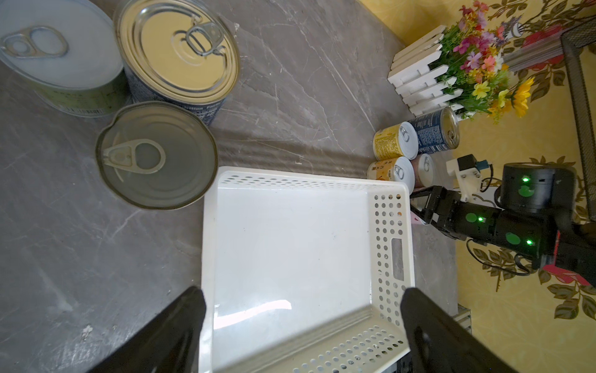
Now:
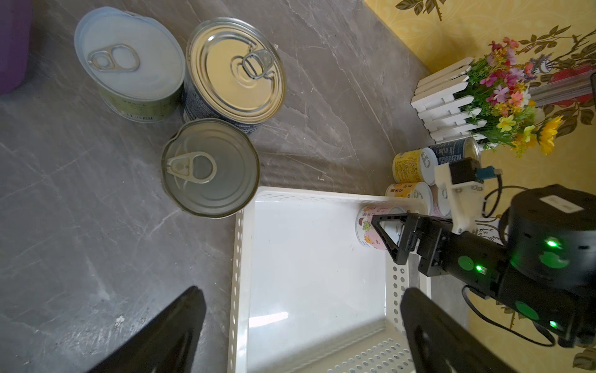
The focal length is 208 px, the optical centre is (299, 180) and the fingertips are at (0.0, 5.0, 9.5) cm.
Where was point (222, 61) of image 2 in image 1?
[160, 36]
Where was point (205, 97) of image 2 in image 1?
[143, 78]
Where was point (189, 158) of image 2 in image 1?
[130, 147]
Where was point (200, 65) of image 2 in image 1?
[134, 42]
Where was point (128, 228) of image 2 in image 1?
[86, 233]
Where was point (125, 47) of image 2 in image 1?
[46, 29]
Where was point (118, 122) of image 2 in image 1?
[59, 118]
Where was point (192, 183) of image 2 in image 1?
[138, 174]
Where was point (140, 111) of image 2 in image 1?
[80, 103]
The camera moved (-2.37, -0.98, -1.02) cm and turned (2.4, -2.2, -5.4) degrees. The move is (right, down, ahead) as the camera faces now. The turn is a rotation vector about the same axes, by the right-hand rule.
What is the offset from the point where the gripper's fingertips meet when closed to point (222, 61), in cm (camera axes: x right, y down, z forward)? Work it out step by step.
Match in image 1: (160, 36)
Lens distortion: small
Without the rotation = (160, 36) rotated by (-2.4, 2.2, 5.4) degrees = (188, 40)
Shift in x = 188 - 222 = -34 px
Pixels from centre = 188 - 299 = -111 px
Depth = (focal length · move right - pixels from centre · move ahead) / shift = (208 · (-2.37) - (-111) · (-1.02)) / (-34) = (-492.96 - 113.22) / (-34) = -606.18 / (-34) = 17.8 cm
Right of the camera ≈ -6.6 cm
Down from the camera ≈ -9.6 cm
From the fingertips = (right, down, depth) - fingertips = (-6.6, -9.6, 17.8) - (0.0, 5.0, 9.5) = (-6.6, -14.6, 8.3) cm
Would closing now pinch that exact spot? no
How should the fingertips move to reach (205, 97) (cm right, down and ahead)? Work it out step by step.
Match in image 1: (143, 78)
Lens distortion: small
Without the rotation = (143, 78) rotated by (-2.4, 2.2, 5.4) degrees = (167, 78)
Shift in x = 167 - 205 = -38 px
Pixels from centre = 167 - 299 = -132 px
Depth = (focal length · move right - pixels from centre · move ahead) / shift = (208 · (-2.37) - (-132) · (-1.02)) / (-38) = (-492.96 - 134.64) / (-38) = -627.6 / (-38) = 16.5 cm
Right of the camera ≈ -7.5 cm
Down from the camera ≈ -6.2 cm
From the fingertips = (right, down, depth) - fingertips = (-7.5, -6.2, 16.5) - (0.0, 5.0, 9.5) = (-7.5, -11.2, 7.0) cm
Would closing now pinch that exact spot? no
